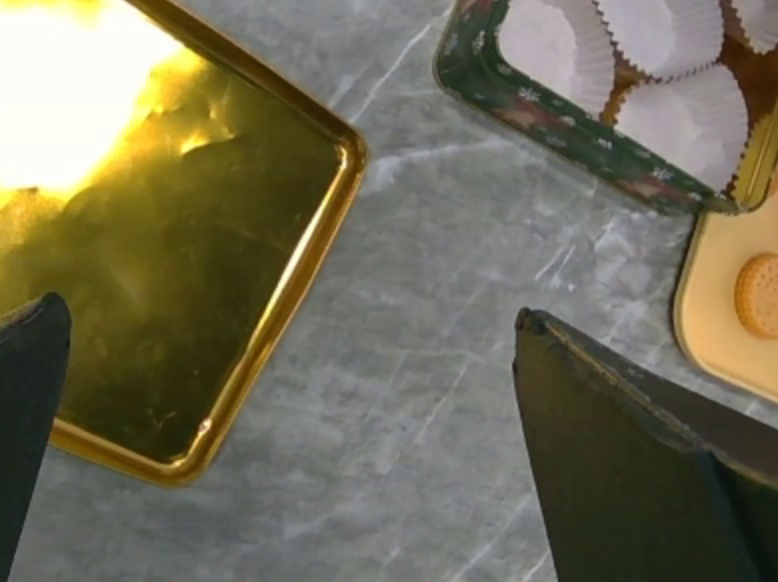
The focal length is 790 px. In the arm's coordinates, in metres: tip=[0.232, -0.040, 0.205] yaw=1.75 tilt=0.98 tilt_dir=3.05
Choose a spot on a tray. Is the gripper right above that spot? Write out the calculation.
Tray: at (85, 145)
Spot straight below the gripper: (135, 289)
Offset right in the image: about -0.023 m
Offset up in the image: about 0.060 m
Image right, in the arm's axes = (cos(yaw), sin(yaw)) = (cos(1.75), sin(1.75)) = (-0.178, 0.984)
Image up, in the arm's axes = (-sin(yaw), cos(yaw)) = (-0.984, -0.178)
Move = offset right * image right + offset up * image up = -0.023 * (-0.178, 0.984) + 0.060 * (-0.984, -0.178) = (-0.055, -0.033) m
Goal = tip + move = (0.232, -0.040) + (-0.055, -0.033) = (0.177, -0.073) m
Distance to move = sqrt((-0.055)^2 + (-0.033)^2) = 0.064 m
Lined up (within 0.02 m)? 0.064 >= 0.02, so no
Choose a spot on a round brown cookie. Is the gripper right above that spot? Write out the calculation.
Round brown cookie: at (773, 283)
Spot straight below the gripper: (135, 289)
Offset right in the image: about 0.347 m
Offset up in the image: about 0.005 m
Image right, in the arm's axes = (cos(yaw), sin(yaw)) = (cos(1.75), sin(1.75)) = (-0.178, 0.984)
Image up, in the arm's axes = (-sin(yaw), cos(yaw)) = (-0.984, -0.178)
Move = offset right * image right + offset up * image up = 0.347 * (-0.178, 0.984) + 0.005 * (-0.984, -0.178) = (-0.067, 0.341) m
Goal = tip + move = (0.232, -0.040) + (-0.067, 0.341) = (0.165, 0.301) m
Distance to move = sqrt((-0.067)^2 + 0.341^2) = 0.348 m
Lined up (within 0.02 m)? 0.348 >= 0.02, so no
